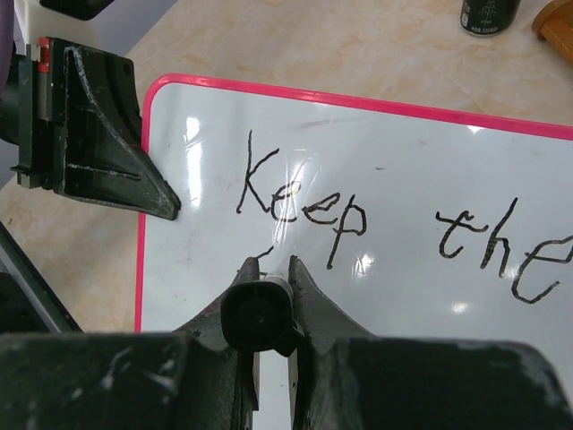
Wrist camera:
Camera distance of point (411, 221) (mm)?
187 mm.
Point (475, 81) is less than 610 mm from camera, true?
Yes.
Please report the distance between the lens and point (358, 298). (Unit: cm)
20.6 cm.
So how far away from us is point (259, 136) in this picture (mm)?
210 mm.
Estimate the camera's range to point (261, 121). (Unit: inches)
8.2 in.
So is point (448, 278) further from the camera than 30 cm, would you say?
No.
